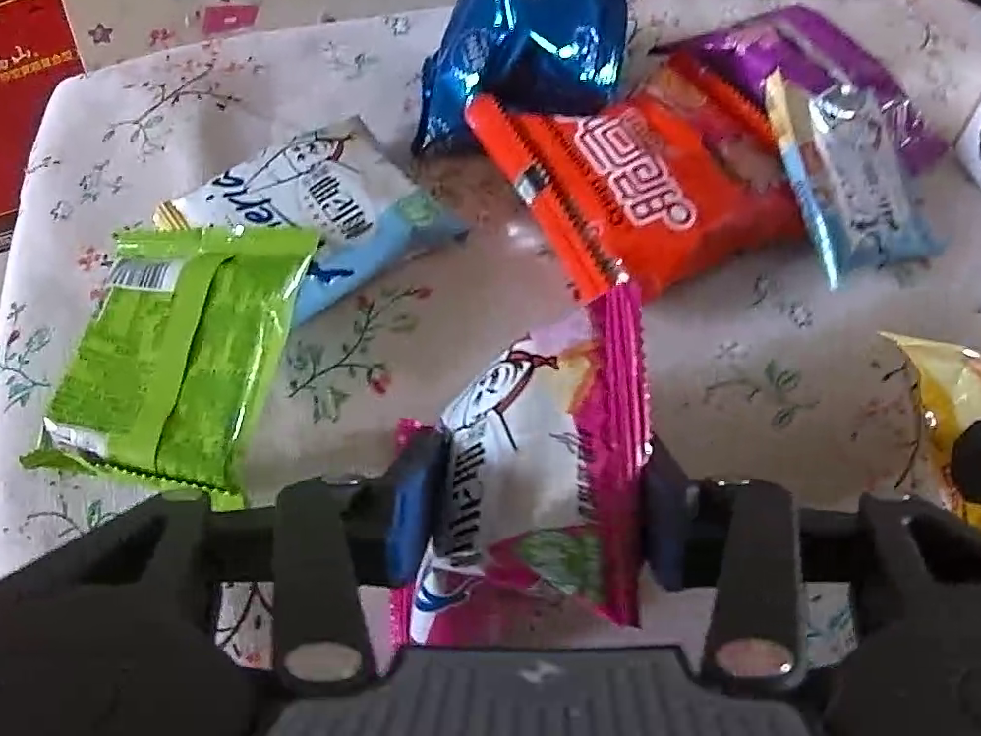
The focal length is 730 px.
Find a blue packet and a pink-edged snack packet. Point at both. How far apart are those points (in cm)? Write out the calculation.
Blue packet: at (534, 32), depth ≈ 23.6 cm
Pink-edged snack packet: at (539, 512), depth ≈ 11.8 cm
Difference across the image ≈ 12.0 cm
Depth difference = 23.6 - 11.8 = 11.8 cm
Distance = sqrt(difference across the image^2 + depth difference^2) = sqrt(12.0^2 + 11.8^2) = 16.8 cm
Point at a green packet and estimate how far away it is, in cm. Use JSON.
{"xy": [156, 401], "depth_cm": 16.8}
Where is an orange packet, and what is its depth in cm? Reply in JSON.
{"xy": [654, 188], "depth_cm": 21.5}
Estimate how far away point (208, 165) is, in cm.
24.5
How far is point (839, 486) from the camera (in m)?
0.191
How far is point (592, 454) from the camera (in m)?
0.124
